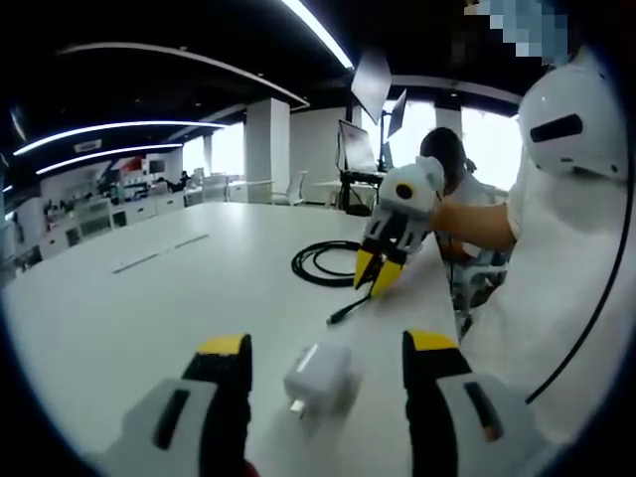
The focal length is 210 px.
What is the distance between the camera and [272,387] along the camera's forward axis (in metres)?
0.135

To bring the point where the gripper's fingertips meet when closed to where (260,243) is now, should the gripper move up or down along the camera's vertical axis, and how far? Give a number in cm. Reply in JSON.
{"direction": "up", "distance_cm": 4.0}

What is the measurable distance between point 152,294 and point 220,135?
20.872 ft

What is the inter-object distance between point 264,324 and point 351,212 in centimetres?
60.2

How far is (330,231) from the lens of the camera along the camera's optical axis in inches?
22.15

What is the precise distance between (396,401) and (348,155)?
888mm

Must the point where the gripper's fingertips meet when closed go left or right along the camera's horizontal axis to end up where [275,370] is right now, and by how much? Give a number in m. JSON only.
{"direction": "left", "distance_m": 0.039}

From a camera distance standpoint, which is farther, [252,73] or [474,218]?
[252,73]

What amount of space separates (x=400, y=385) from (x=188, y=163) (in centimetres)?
760.4

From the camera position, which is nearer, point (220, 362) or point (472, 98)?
point (220, 362)

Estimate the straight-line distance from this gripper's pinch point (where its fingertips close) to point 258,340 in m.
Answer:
0.103

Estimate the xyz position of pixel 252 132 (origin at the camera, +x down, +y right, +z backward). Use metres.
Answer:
(-2.309, -1.531, -3.938)

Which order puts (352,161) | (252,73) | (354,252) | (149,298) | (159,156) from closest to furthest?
1. (149,298)
2. (354,252)
3. (352,161)
4. (252,73)
5. (159,156)

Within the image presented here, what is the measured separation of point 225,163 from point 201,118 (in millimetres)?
1528

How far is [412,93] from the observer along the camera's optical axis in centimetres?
336.4

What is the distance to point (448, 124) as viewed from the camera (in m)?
3.447

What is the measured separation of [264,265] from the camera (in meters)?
0.355

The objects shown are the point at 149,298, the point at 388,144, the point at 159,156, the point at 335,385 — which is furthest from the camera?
the point at 159,156

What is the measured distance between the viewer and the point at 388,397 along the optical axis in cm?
12.3

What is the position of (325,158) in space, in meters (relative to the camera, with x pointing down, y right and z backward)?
(-1.868, 0.042, -4.602)

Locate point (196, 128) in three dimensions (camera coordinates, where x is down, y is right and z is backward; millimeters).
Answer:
(-3405, -3919, -4908)

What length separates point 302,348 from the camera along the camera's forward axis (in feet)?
0.594

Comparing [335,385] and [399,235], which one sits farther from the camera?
[399,235]

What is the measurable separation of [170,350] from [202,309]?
7.9cm

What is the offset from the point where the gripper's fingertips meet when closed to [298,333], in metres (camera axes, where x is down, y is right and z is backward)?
(0.047, -0.023, -0.077)

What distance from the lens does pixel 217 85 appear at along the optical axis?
2734 millimetres

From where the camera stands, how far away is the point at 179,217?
30.64 inches
